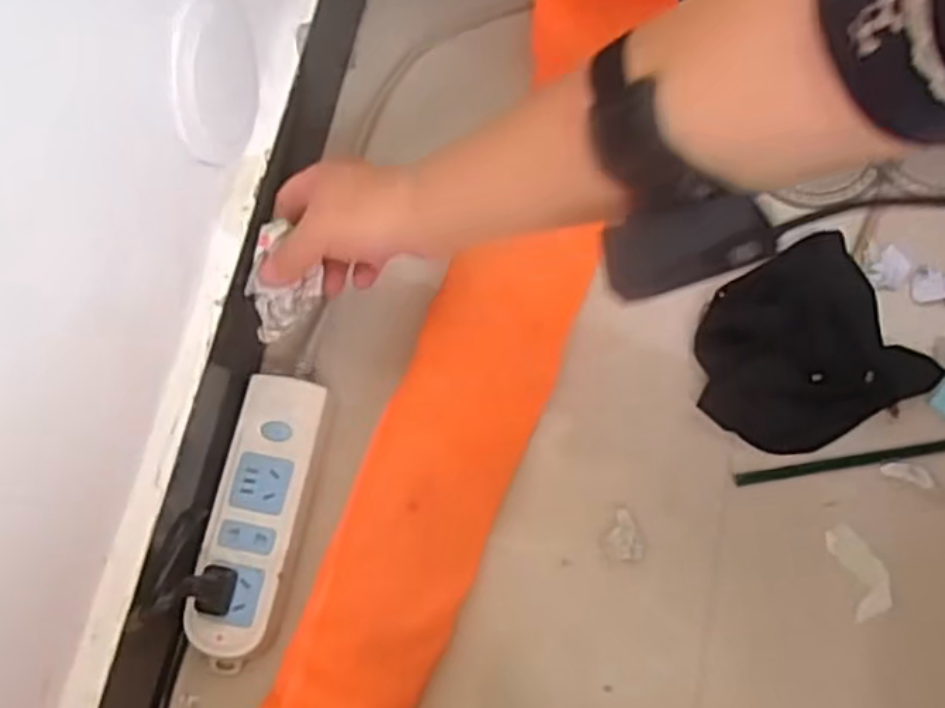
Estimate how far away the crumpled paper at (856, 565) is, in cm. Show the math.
Opposite edges: (842, 524), (879, 615)
Actual size ≈ 5.8 cm
Size in the image = √((879 − 842)² + (615 − 524)²) = 98 px
Focal length ≈ 880 px
Depth = focal length × actual size ÷ size in the image = 880 × 5.8 ÷ 98 = 52.1 cm
